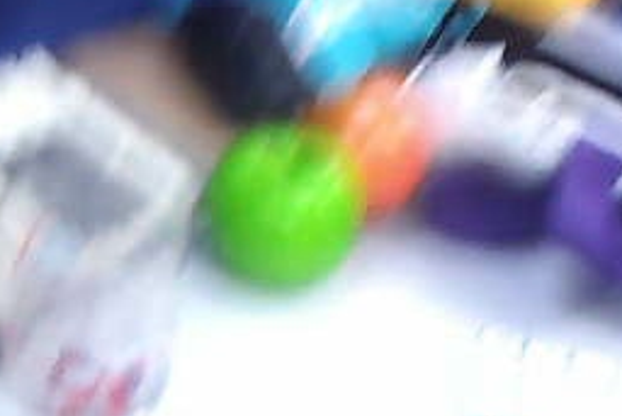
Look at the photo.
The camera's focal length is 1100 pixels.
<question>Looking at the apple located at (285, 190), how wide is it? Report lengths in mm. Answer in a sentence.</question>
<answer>The physical width of the apple located at (285, 190) comes out to 78 mm.</answer>
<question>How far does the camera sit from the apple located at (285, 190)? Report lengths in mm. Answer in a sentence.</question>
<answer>The apple located at (285, 190) has a depth from the camera of 518 mm.</answer>
